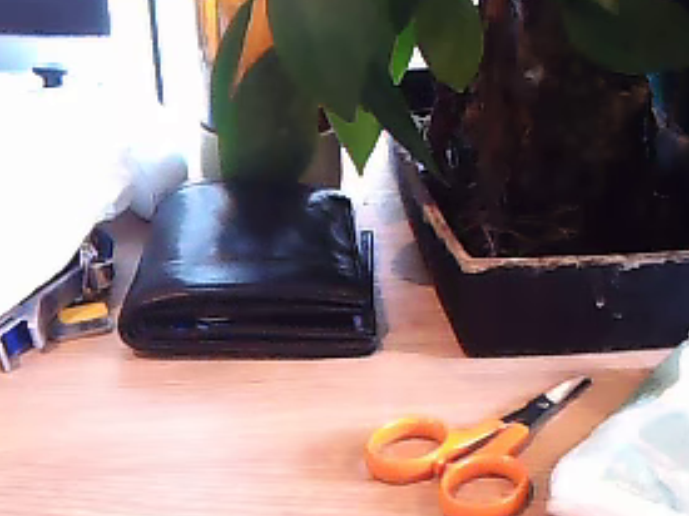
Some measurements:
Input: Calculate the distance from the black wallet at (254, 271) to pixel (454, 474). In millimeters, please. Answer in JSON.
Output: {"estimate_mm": 124}
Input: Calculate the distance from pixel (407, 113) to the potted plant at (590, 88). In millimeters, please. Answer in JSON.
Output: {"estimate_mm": 84}
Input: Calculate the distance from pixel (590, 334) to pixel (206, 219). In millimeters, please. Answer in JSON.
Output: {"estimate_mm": 160}
